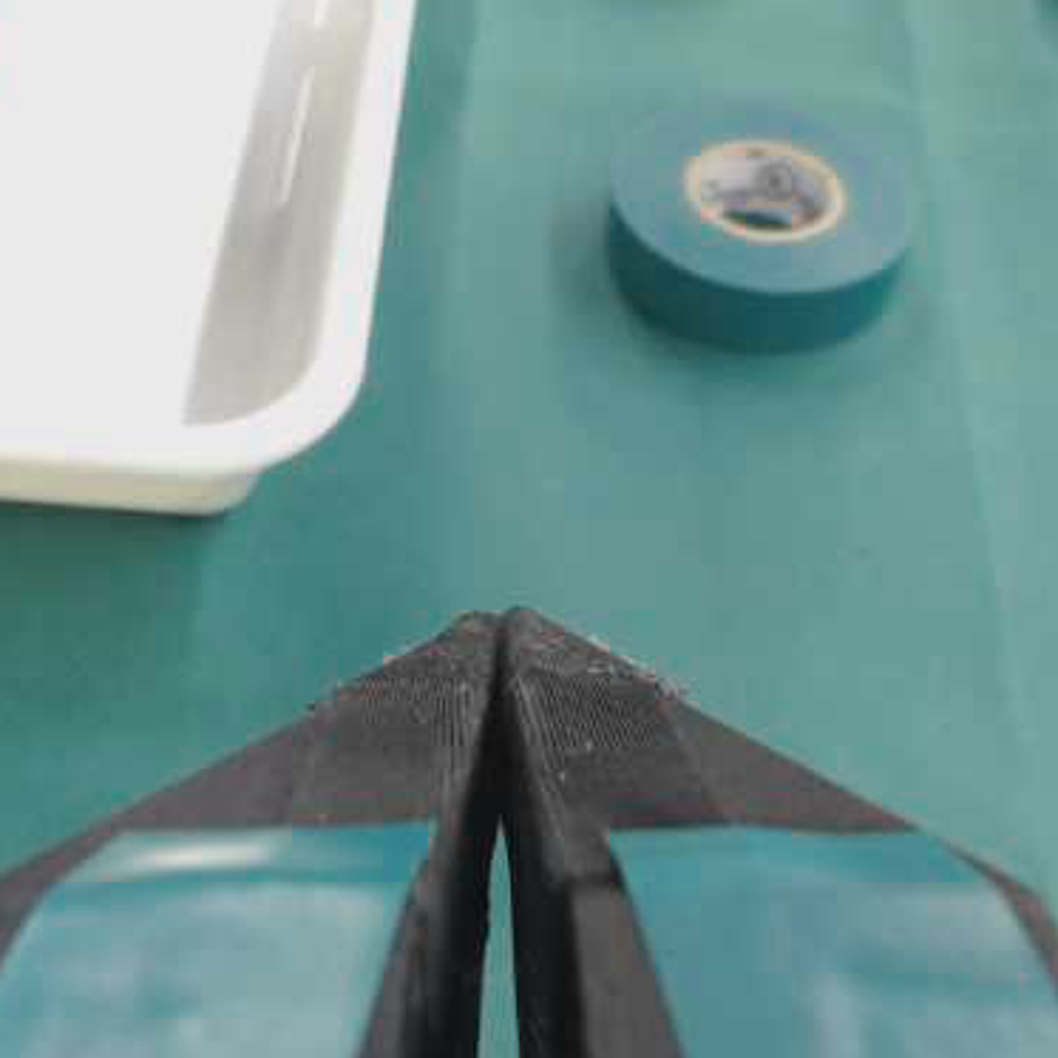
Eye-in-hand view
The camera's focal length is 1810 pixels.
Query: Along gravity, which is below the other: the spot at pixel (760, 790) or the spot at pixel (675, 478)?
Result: The spot at pixel (675, 478)
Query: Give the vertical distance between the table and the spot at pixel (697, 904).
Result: 7.2 inches
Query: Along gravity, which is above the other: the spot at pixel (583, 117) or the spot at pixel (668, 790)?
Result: The spot at pixel (668, 790)
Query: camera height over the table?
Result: 9.6 inches
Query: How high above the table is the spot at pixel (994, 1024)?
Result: 7.4 inches
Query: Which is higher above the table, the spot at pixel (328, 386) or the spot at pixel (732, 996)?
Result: The spot at pixel (732, 996)
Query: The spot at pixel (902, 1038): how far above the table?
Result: 7.4 inches
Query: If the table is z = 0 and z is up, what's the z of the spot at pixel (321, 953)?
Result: 7.2 inches
